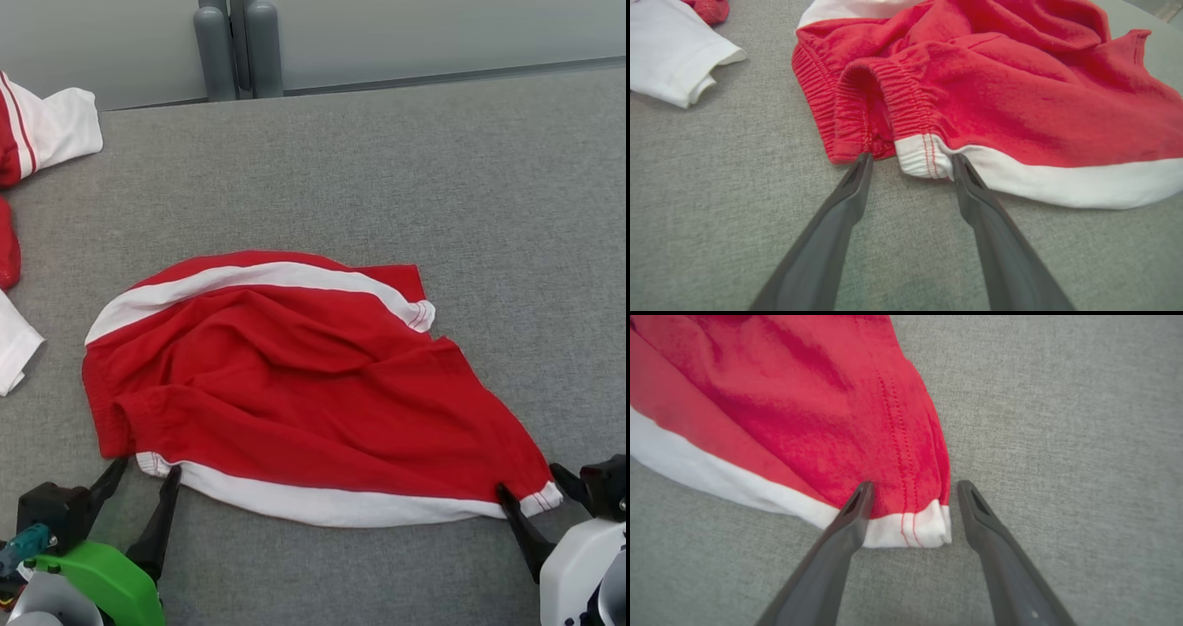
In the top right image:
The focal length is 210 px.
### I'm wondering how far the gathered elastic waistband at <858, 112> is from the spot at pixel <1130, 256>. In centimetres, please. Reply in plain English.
From the spot at pixel <1130, 256> to the gathered elastic waistband at <858, 112> it is 17.2 cm.

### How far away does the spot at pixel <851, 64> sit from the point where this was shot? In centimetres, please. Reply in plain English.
The spot at pixel <851, 64> has a depth from the camera of 10.0 cm.

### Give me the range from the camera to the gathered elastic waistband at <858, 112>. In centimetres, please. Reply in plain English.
By my estimate, the gathered elastic waistband at <858, 112> is 10.8 cm from the camera.

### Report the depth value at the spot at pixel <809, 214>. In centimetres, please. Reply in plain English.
Along the camera's viewing axis, the spot at pixel <809, 214> is 9.9 cm out.

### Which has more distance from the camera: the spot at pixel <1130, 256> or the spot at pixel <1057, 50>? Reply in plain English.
Looking at the spot at pixel <1057, 50> and the spot at pixel <1130, 256>, the one further back is the spot at pixel <1057, 50>.

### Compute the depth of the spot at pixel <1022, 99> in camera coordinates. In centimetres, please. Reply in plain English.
Looking through the camera, the spot at pixel <1022, 99> is about 11.1 cm away.

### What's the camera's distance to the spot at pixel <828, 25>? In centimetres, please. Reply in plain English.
The distance between the lens and the spot at pixel <828, 25> is 12.4 cm.

